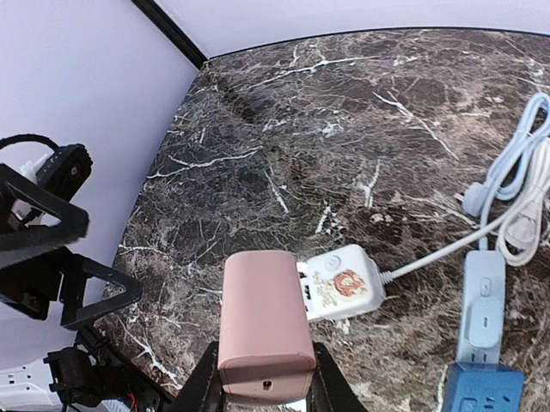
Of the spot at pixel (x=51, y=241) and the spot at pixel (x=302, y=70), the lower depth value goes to the spot at pixel (x=51, y=241).
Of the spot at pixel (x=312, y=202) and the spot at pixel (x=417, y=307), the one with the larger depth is the spot at pixel (x=312, y=202).
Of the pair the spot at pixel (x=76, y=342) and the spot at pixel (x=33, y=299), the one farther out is the spot at pixel (x=76, y=342).
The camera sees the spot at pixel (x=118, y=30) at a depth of 534 millimeters.
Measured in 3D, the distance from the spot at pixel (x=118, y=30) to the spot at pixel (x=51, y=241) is 634 millimeters.
